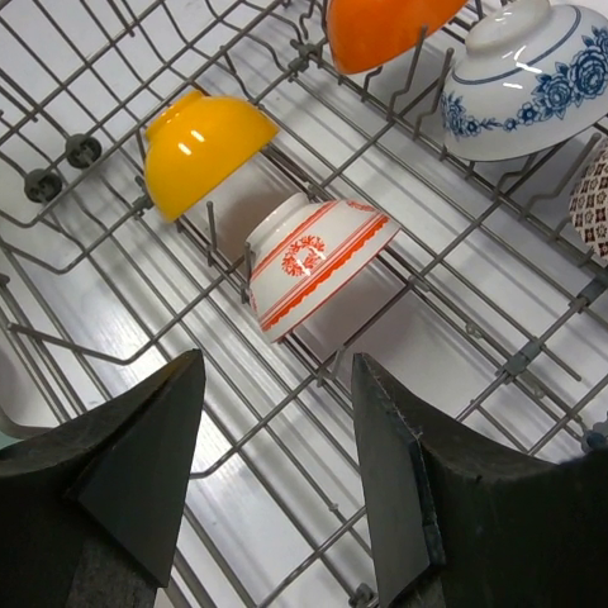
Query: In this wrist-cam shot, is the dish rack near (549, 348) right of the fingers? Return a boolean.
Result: true
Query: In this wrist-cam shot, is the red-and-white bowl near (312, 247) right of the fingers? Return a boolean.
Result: true
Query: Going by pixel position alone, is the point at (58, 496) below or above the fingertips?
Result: below
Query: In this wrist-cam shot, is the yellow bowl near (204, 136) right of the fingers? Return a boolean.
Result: false
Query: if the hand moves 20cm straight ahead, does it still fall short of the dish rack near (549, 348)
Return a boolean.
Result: false
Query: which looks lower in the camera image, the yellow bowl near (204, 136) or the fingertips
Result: the fingertips
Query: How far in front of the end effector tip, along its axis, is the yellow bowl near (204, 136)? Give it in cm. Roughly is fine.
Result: 21
